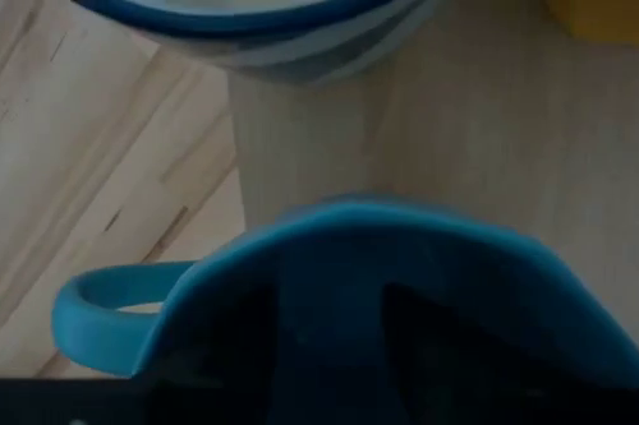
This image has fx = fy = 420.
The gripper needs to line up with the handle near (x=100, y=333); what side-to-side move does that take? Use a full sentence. For the fingers to line up with the handle near (x=100, y=333), the hand should shift 53 mm left.
